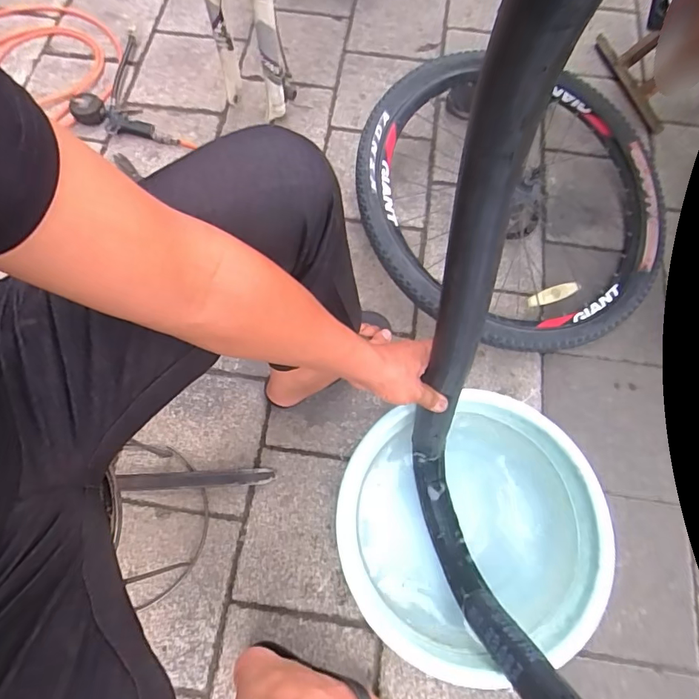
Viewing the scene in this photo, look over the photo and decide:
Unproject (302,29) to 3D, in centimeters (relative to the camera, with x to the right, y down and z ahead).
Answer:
(-12.2, -83.1, 115.6)

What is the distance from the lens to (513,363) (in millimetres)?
849

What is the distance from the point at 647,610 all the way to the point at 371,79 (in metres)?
1.232

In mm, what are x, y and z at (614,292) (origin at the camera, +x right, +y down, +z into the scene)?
(516, -112, 868)

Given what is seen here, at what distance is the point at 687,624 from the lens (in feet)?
2.295

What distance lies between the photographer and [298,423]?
0.813 meters

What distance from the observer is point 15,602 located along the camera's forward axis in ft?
1.127

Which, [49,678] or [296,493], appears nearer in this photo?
[49,678]

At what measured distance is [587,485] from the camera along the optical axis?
0.635 metres

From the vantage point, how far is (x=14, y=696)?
29.7 cm

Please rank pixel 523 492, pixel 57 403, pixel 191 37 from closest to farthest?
pixel 57 403, pixel 523 492, pixel 191 37

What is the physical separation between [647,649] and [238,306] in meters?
0.810

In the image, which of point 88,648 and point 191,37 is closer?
point 88,648

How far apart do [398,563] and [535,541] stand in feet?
0.706

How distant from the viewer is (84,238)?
0.237 metres

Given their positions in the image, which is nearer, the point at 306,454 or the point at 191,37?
the point at 306,454

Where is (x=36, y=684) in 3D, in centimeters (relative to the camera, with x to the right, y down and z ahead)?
(-21.4, 23.0, 30.5)

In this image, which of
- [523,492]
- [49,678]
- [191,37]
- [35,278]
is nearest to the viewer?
[35,278]

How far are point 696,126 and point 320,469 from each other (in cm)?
118.2

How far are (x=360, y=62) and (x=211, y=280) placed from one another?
1078 mm

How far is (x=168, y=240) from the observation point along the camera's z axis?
0.918 ft

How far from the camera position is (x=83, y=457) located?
0.418 meters

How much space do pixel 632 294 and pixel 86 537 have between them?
941 mm
